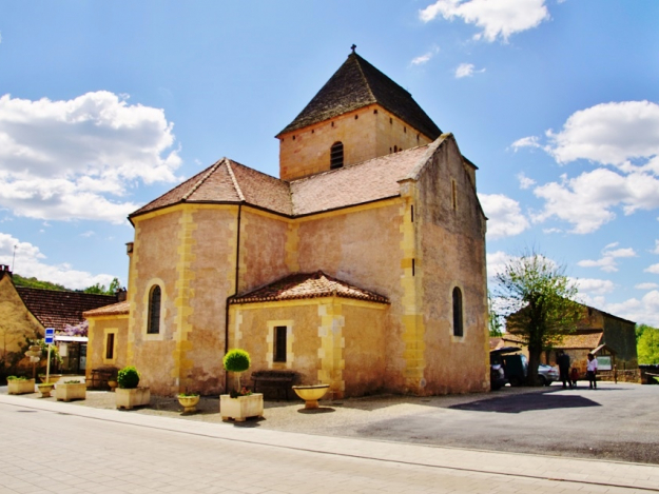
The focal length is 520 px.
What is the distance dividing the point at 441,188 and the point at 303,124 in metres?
11.4

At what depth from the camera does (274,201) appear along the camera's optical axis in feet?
79.6

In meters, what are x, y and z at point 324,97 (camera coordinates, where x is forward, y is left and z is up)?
(31.91, 0.33, 9.15)

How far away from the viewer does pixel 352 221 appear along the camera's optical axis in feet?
72.8

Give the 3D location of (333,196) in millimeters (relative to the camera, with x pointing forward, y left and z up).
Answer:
(23828, -187, 2311)

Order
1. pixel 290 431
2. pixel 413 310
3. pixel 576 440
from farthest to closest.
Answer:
pixel 413 310 → pixel 290 431 → pixel 576 440

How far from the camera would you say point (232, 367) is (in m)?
15.5

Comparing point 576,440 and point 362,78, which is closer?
point 576,440

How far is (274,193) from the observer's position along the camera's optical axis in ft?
83.6

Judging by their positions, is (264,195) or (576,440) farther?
(264,195)

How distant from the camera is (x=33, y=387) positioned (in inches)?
909

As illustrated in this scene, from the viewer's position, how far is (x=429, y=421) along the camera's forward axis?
532 inches

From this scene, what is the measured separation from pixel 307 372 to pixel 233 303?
14.1 feet

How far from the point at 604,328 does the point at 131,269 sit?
42658 mm

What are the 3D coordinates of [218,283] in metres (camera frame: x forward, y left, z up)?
(20.74, 4.42, -1.47)

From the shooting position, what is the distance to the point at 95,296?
138ft

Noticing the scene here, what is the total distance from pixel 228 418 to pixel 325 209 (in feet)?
36.7

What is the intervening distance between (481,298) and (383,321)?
759 cm

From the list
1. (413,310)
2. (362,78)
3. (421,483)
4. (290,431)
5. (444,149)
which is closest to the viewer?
(421,483)

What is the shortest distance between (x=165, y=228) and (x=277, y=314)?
6.39 m

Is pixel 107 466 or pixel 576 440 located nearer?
pixel 107 466

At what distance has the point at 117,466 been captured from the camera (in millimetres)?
8233

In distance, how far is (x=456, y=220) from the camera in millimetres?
23898
